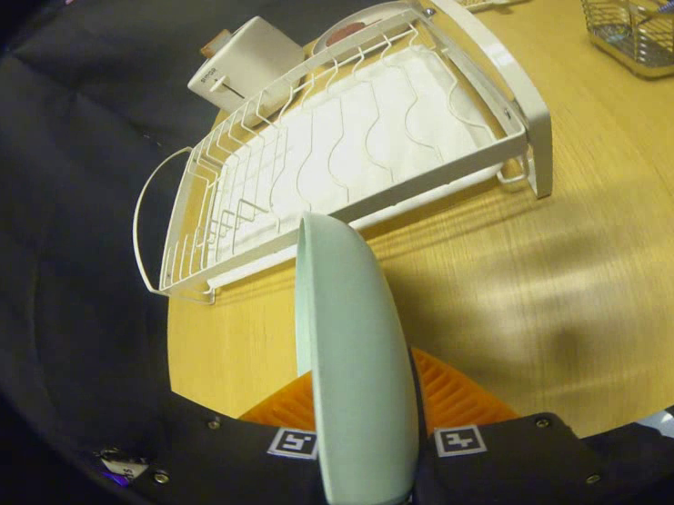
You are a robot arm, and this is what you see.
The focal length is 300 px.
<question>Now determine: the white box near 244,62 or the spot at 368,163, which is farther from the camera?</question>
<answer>The white box near 244,62</answer>
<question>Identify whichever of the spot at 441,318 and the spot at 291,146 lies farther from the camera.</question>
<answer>The spot at 291,146</answer>
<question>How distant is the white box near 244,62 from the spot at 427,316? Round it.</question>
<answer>0.44 metres</answer>
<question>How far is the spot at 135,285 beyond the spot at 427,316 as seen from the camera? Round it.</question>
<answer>0.52 metres</answer>
